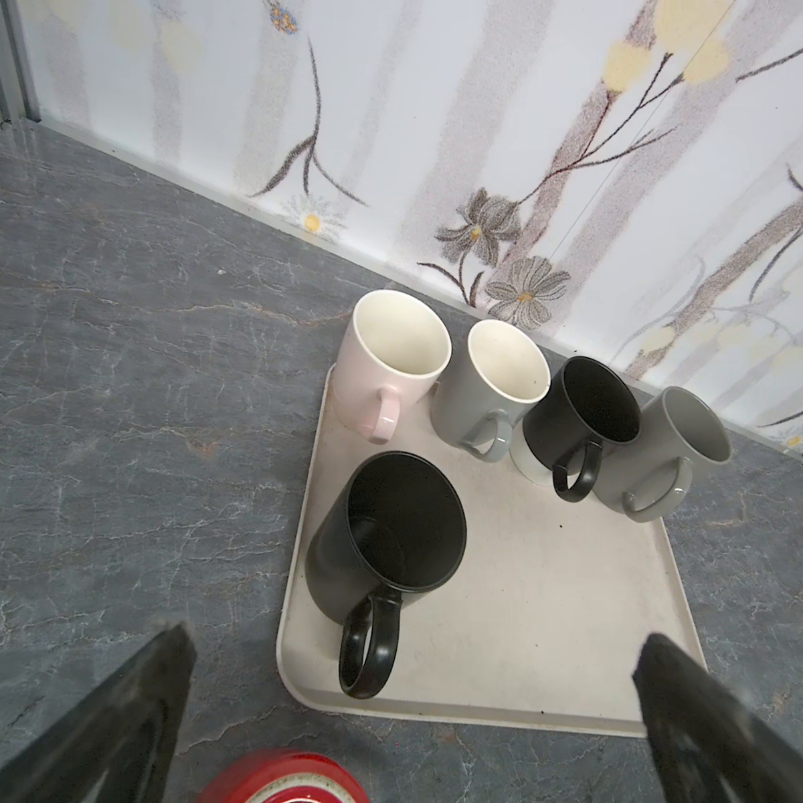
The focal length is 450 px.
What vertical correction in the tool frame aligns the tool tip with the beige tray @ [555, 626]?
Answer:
Down by 235 mm
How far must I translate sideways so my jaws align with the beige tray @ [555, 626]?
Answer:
Right by 120 mm
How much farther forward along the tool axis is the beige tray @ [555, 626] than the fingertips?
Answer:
Approximately 186 mm
